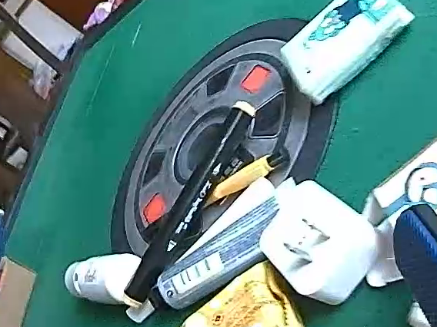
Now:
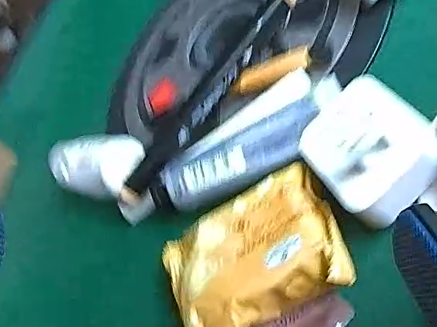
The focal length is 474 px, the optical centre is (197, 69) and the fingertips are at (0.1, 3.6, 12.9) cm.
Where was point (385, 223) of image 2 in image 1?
[337, 300]
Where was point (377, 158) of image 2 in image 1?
[320, 250]
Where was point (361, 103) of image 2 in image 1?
[302, 205]
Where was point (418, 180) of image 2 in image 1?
[359, 263]
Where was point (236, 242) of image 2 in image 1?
out of view
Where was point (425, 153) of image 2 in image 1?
[360, 241]
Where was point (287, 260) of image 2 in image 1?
out of view
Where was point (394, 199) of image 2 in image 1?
[339, 283]
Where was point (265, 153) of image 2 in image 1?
[238, 254]
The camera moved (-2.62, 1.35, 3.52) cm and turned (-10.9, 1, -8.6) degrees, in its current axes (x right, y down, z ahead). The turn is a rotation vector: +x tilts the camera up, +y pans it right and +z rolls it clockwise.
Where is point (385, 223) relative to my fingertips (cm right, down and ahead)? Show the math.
Match in image 1: (337, 300)
Lens distortion: large, but it mostly cancels out here
With the camera's turn undone = (337, 300) rotated by (10.9, -1, 8.6) degrees = (291, 212)
Parallax in x = 291 - 385 = -94 px
Pixels from centre = 291 - 197 = 94 px
Depth = (focal length × move right - pixels from centre × move ahead) / parallax = (474 × (-2.62) - 94 × 3.52) / (-94) = (-1241.88 - 330.88) / (-94) = -1572.76 / (-94) = 16.7 cm
Right of the camera ≈ 7.4 cm
Down from the camera ≈ 6.0 cm
Offset = (right, down, depth) - fingertips = (7.4, 6.0, 16.7) - (0.1, 3.6, 12.9) = (7.3, 2.4, 3.8) cm
Between the fingers? no
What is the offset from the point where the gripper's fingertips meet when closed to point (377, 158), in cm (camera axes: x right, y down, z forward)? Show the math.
Match in image 1: (320, 250)
Lens distortion: large, but it mostly cancels out here
With the camera's turn undone = (320, 250) rotated by (10.9, -1, 8.6) degrees = (285, 167)
Parallax in x = 285 - 377 = -92 px
Pixels from centre = 285 - 197 = 88 px
Depth = (focal length × move right - pixels from centre × move ahead) / parallax = (474 × (-2.62) - 88 × 3.52) / (-92) = (-1241.88 - 309.76) / (-92) = -1551.64 / (-92) = 16.9 cm
Right of the camera ≈ 6.8 cm
Down from the camera ≈ 3.4 cm
Offset = (right, down, depth) - fingertips = (6.8, 3.4, 16.9) - (0.1, 3.6, 12.9) = (6.7, -0.2, 4.0) cm
Between the fingers? no
